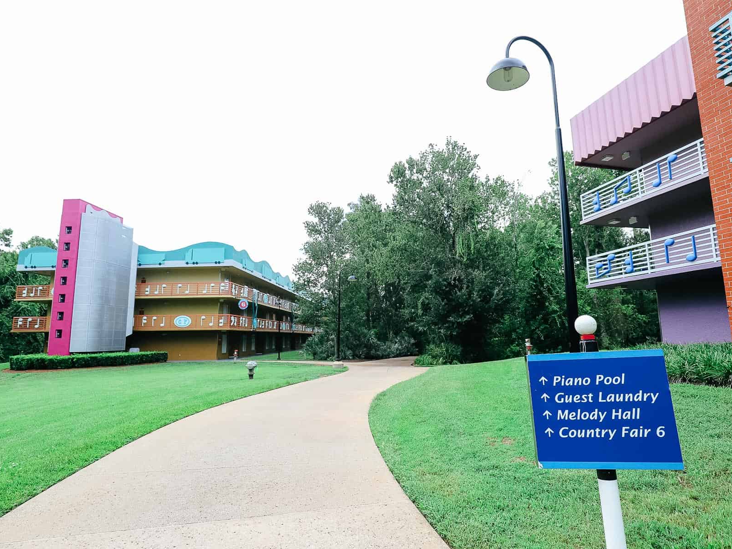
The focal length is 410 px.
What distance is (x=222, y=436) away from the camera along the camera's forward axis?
7.12m

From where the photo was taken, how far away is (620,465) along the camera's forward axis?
2.56 meters

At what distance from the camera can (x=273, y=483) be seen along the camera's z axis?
15.8ft

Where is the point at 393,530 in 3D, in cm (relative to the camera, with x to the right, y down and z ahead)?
(24, 222, 357)

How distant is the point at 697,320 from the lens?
1279 cm

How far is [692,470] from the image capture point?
438cm

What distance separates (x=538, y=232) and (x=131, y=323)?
1305 inches

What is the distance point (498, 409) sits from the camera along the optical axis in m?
7.93

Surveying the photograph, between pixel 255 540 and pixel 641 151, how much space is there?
17.6 m

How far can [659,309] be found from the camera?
47.7ft

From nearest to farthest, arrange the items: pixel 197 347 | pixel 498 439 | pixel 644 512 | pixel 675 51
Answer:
pixel 644 512, pixel 498 439, pixel 675 51, pixel 197 347

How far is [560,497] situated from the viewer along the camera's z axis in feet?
13.6

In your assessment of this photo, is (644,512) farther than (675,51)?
No

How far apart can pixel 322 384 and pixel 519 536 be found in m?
12.0

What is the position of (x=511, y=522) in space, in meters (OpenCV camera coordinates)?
(1.29, 2.20, 3.64)

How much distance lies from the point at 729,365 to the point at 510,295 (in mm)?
18855

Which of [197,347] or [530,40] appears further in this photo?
[197,347]

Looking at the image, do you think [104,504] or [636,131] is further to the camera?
[636,131]

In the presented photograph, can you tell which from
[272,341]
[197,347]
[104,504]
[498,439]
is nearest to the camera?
[104,504]

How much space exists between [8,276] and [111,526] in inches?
1851

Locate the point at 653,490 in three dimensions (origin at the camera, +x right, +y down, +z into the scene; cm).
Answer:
(289, 216, 412)

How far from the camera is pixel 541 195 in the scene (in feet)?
123

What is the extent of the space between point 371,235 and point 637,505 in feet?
104
